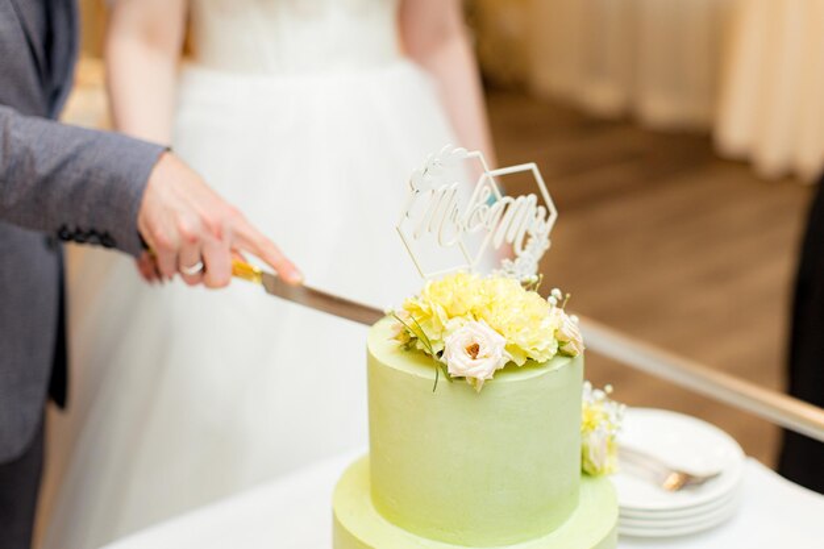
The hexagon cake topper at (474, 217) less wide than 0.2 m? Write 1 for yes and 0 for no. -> 1
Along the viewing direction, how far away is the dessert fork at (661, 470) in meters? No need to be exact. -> Maybe 1.6 m.
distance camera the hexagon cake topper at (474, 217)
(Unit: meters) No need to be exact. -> About 1.5 m.
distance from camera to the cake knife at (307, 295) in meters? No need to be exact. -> I'd estimate 1.6 m.
